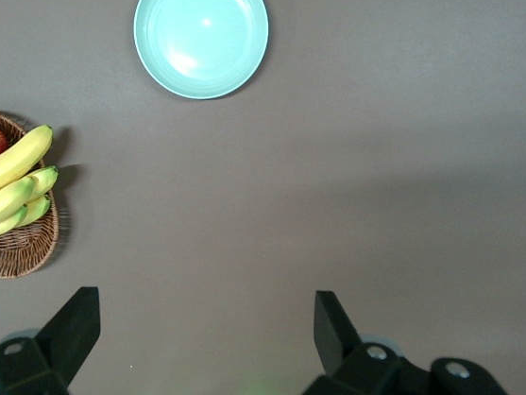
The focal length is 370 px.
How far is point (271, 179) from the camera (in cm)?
59.5
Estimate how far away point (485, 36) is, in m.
0.548
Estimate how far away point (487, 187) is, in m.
0.589
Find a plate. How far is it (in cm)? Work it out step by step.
Pixel: (200, 27)
Edge pixels: (133, 29), (269, 29)
Size in the image = 269 - 133 = 136 px
True size ≈ 20.1 cm
Distance from the camera = focal length * true size / size in the image = 370 * 20.1 / 136 = 54.7 cm
